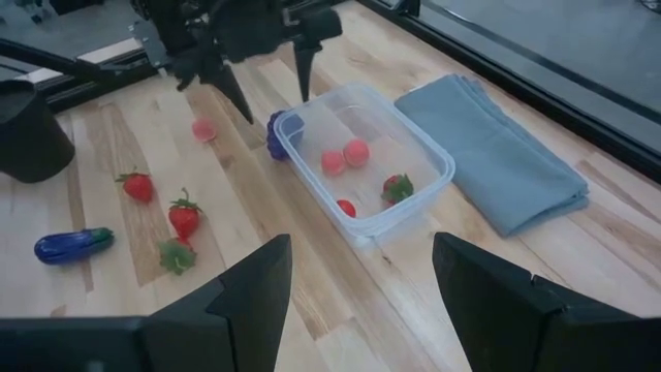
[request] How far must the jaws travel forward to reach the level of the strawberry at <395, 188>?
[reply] 24.4 centimeters.
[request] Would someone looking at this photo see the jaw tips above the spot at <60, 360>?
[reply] Yes.
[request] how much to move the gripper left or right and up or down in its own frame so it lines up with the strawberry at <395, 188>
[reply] Right by 5.6 centimeters, then down by 7.2 centimeters.
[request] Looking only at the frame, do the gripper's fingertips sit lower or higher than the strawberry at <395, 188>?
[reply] Lower.
